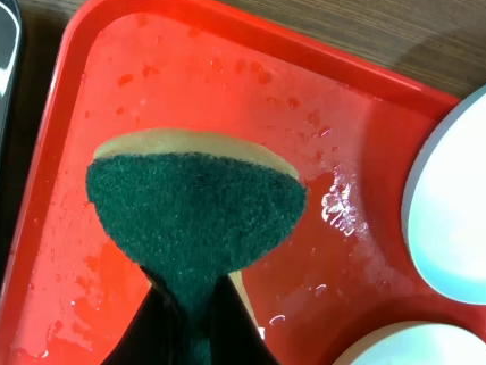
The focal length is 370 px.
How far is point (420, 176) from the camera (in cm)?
23.4
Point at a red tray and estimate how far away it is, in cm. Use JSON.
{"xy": [173, 61], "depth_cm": 21.7}
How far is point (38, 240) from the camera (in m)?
0.226
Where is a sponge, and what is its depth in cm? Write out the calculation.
Location: (198, 195)
Edge pixels: (89, 169), (243, 267)
Apparent size = √((243 - 89)² + (267 - 169)²) = 183 px
Actual size ≈ 4.0 cm
Depth = focal length × actual size / apparent size = 370 × 4.0 / 183 = 8.1 cm
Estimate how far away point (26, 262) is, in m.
0.224
